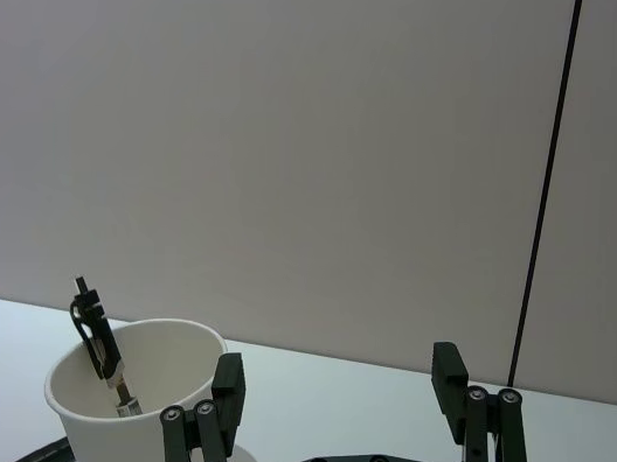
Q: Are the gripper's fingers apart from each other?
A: Yes, they are apart.
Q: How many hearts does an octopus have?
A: An octopus has three hearts.
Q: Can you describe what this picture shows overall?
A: A black two-fingered gripper is held open above a pale, mostly bare surface. On the left is a container with a slim item leaning inside it, and a plain greyish wall or panel fills the background.
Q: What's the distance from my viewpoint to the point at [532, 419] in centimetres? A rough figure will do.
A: about 36 centimetres
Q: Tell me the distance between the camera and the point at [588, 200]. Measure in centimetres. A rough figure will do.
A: about 32 centimetres
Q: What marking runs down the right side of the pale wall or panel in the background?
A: A thin dark line
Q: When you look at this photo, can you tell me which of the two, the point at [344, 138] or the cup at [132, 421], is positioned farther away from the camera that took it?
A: the point at [344, 138]
